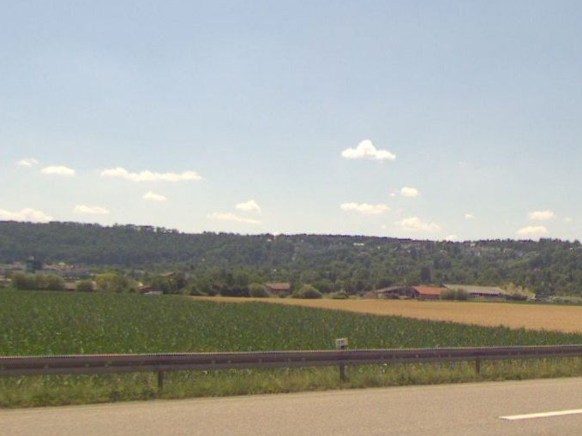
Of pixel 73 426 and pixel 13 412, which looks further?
pixel 13 412

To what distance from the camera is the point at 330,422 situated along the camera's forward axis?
11.6 m

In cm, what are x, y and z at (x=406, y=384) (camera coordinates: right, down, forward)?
(246, 339, 1772)

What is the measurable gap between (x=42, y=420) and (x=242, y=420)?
2674 mm

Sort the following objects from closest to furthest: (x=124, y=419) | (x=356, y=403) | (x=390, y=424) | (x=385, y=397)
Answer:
(x=390, y=424) < (x=124, y=419) < (x=356, y=403) < (x=385, y=397)

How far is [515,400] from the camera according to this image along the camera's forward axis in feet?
47.0

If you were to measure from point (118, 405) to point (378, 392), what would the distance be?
4.76 m

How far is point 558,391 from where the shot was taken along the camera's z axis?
53.0ft

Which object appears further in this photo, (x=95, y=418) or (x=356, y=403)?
(x=356, y=403)

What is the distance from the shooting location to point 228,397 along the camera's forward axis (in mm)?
15044

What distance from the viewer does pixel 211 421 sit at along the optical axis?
11.9m

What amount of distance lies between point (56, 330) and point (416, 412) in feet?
123

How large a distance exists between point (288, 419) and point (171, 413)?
195cm

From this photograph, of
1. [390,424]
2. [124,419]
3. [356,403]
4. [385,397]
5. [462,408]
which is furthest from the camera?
[385,397]

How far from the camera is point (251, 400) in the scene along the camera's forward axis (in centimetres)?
1465

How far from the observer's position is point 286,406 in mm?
13662

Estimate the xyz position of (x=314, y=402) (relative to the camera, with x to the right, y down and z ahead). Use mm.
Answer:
(405, 3010, 14384)

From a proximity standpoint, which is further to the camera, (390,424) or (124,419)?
(124,419)

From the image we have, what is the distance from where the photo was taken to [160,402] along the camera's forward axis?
47.5 feet

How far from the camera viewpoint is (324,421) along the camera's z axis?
463 inches

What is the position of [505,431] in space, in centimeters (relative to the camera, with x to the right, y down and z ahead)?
(277, 265, 1058)

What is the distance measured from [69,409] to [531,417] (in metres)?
6.98

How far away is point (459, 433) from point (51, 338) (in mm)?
35102
